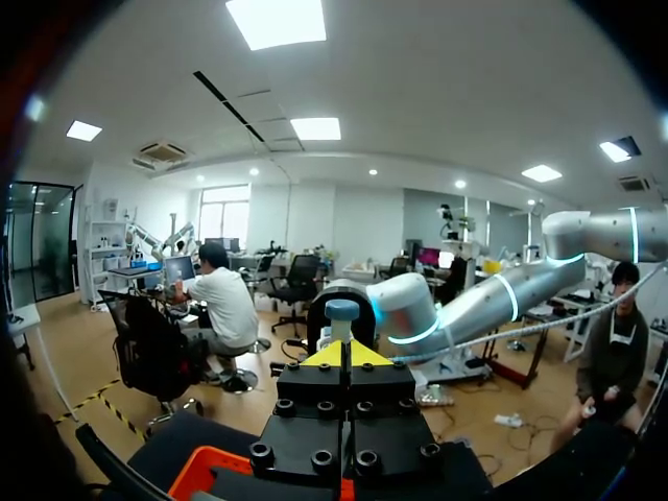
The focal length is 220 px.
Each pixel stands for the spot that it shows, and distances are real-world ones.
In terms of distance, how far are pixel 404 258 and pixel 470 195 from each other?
7.829ft

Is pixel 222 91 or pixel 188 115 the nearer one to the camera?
pixel 222 91

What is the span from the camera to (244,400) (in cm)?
129.4

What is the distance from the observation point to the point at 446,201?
4.944m

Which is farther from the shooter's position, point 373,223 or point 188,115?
point 373,223

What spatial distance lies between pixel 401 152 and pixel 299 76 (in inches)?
84.33

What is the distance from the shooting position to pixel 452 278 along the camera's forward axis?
379.2cm

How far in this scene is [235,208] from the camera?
4.997 meters

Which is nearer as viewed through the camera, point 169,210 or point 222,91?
point 222,91

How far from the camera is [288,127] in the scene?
8.035 feet

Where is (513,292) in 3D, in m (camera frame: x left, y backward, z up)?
(-0.311, -0.321, -0.059)

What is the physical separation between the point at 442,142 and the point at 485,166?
1.128 m

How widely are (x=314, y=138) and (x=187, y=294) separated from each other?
2469 millimetres

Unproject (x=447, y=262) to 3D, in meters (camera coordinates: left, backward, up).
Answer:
(-2.416, -4.846, -0.034)

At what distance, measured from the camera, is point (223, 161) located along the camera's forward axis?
321.4cm

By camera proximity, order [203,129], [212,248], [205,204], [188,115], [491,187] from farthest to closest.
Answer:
[205,204], [491,187], [203,129], [188,115], [212,248]

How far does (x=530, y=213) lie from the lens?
13.962ft

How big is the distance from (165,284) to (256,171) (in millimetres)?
3265

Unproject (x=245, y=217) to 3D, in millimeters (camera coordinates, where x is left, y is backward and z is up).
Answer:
(2427, -4993, 1067)

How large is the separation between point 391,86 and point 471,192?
3792mm

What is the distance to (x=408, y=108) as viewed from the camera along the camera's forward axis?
1868 millimetres

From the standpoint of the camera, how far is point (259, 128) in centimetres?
239.3

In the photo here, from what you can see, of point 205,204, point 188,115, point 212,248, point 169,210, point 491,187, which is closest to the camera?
point 212,248
